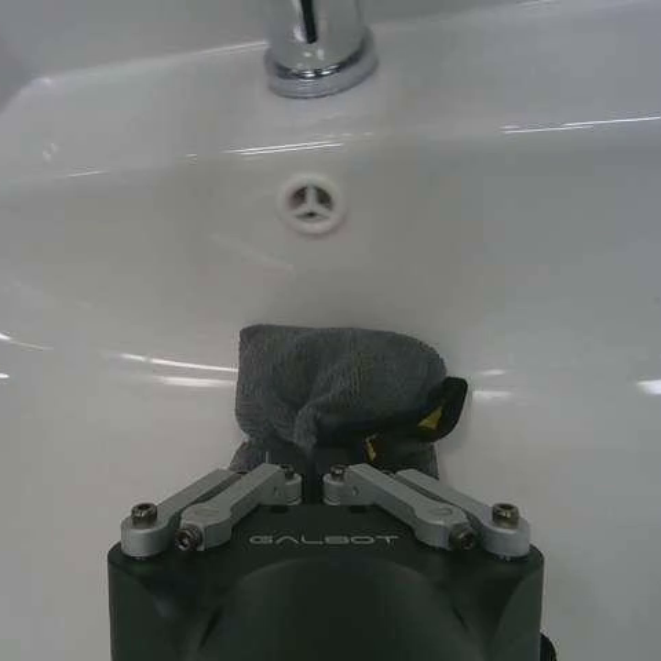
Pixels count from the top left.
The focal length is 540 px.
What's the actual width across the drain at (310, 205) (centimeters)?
2.6 centimeters
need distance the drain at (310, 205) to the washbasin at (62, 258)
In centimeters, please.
12.5 centimeters
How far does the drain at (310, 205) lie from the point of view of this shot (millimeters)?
212 millimeters
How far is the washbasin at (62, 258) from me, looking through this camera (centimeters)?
25.6 centimeters
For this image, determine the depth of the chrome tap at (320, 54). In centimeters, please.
21.0 centimeters
